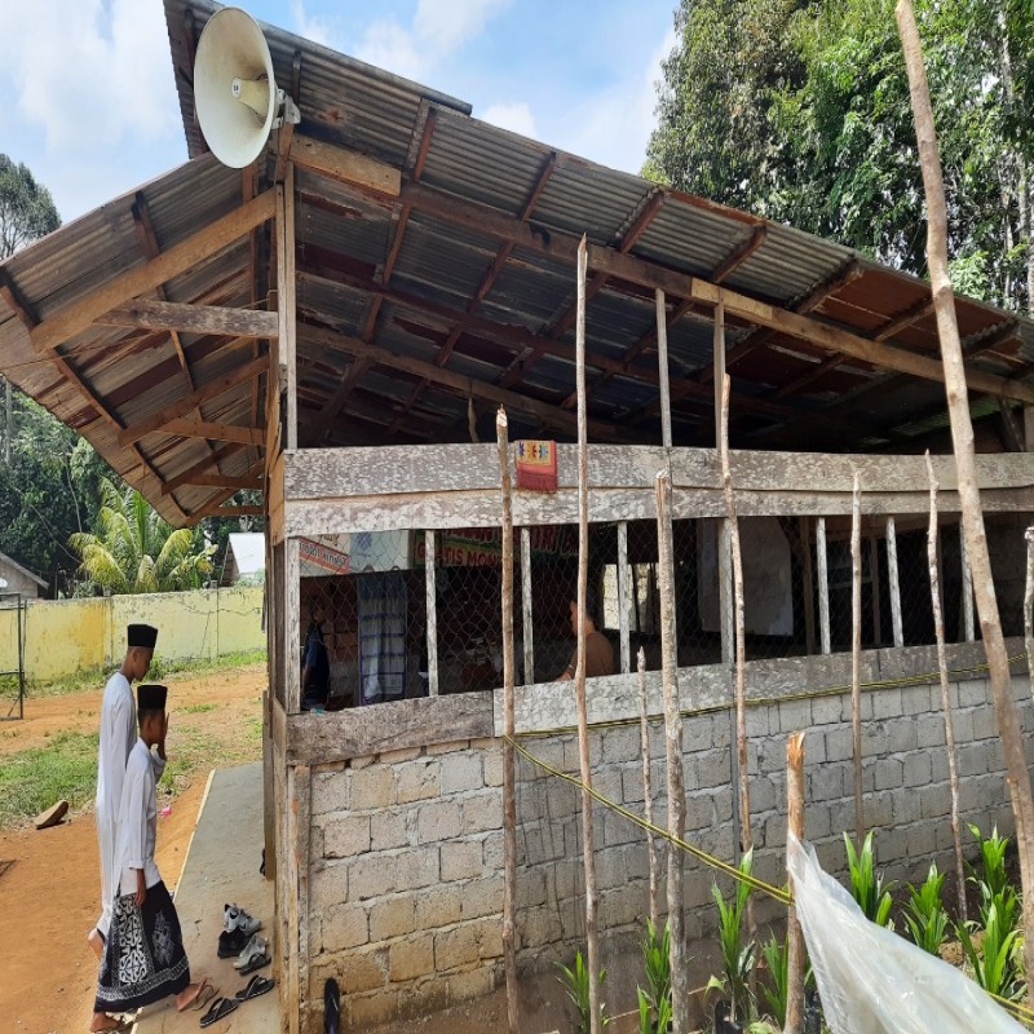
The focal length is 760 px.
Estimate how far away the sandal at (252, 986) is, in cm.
471.9
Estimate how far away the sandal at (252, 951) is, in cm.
512.1
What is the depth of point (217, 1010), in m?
4.516
